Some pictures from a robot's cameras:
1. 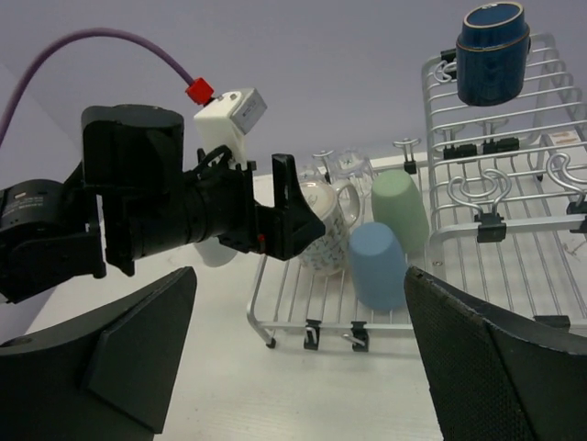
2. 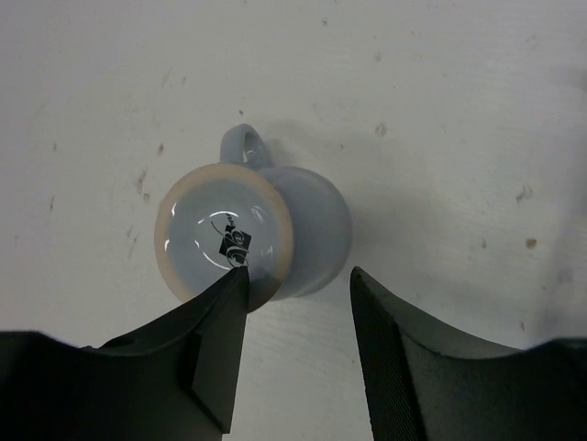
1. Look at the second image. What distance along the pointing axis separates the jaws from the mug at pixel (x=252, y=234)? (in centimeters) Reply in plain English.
Looks like 1.0cm.
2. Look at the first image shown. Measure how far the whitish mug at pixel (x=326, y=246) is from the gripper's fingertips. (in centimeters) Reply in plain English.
I'd put it at 34.7cm.
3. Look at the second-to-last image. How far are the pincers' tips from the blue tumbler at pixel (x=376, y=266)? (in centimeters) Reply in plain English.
28.8cm from the fingertips.
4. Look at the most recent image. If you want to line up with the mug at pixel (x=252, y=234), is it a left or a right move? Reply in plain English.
Left, as far as I can tell.
